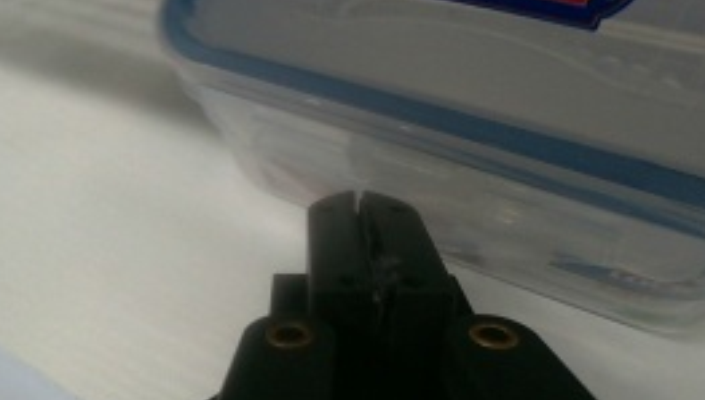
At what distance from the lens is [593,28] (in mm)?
95

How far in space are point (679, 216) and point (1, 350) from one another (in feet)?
0.51

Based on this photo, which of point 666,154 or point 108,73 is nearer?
point 666,154

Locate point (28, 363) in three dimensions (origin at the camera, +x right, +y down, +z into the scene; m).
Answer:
(-0.076, 0.038, 0.129)

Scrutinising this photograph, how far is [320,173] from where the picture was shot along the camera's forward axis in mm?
103

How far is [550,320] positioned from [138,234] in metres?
0.10

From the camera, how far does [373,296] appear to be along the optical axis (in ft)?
0.26

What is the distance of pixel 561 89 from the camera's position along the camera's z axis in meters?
0.09

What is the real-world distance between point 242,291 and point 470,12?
0.08m

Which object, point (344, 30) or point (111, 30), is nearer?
point (344, 30)

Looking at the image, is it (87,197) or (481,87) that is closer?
(481,87)

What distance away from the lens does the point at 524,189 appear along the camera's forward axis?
0.09 metres

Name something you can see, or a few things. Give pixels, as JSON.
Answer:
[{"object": "clear lidded container", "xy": [591, 97]}]

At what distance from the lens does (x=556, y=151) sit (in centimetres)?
8.3

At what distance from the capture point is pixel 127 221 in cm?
14.8

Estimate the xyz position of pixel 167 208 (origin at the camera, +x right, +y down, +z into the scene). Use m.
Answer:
(-0.048, 0.002, 0.149)

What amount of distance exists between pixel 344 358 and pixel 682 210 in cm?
4.7

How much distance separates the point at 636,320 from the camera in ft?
0.39
